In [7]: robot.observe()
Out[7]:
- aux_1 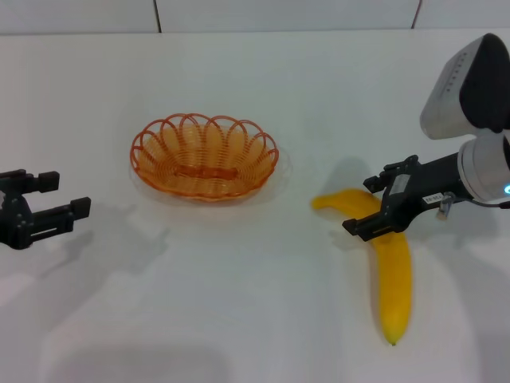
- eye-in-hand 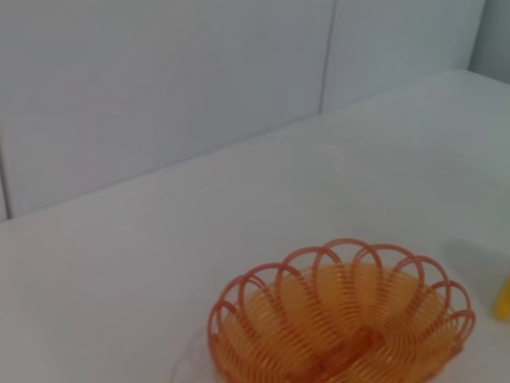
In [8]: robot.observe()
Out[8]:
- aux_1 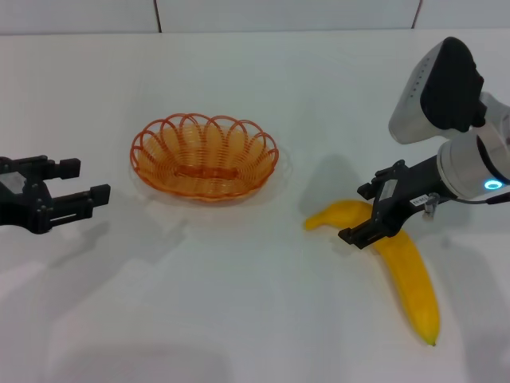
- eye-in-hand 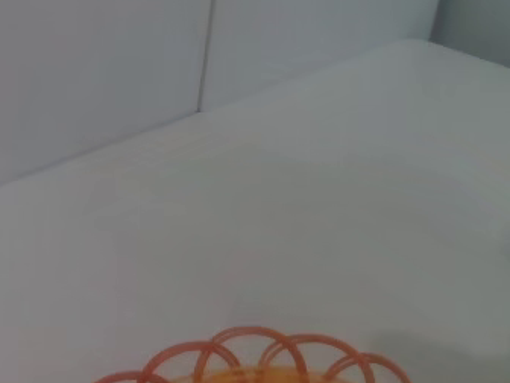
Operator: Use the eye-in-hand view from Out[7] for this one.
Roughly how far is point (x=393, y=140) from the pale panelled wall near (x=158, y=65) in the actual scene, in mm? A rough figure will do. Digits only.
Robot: 302
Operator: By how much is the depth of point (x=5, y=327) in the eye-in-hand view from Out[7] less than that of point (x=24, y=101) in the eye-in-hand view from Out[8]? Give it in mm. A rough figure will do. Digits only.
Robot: 171
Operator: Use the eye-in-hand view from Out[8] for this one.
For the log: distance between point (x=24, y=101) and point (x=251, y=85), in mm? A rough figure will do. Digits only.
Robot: 247
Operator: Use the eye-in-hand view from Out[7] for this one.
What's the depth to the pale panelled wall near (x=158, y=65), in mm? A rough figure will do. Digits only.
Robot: 524
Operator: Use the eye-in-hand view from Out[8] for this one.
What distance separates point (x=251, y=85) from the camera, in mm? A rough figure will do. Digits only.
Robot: 764
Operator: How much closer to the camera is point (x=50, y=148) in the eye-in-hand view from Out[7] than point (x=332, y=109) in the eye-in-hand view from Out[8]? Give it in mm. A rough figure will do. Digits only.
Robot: 290
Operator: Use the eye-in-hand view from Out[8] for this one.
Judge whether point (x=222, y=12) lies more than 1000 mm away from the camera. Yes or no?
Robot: No
